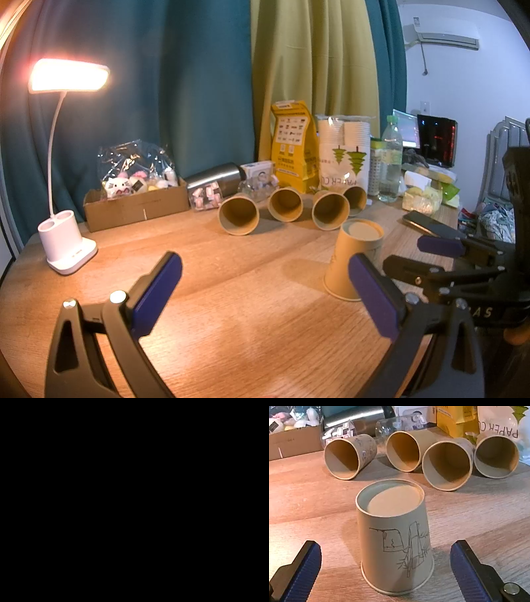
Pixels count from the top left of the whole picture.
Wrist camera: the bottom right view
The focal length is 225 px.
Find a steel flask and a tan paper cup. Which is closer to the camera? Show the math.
Steel flask: at (358, 416), depth ≈ 51.0 cm
Tan paper cup: at (395, 536), depth ≈ 15.6 cm
Depths: 15.6 < 51.0
Closer: tan paper cup
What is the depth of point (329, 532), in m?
0.26
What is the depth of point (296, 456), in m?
0.50
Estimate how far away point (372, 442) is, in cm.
40.1
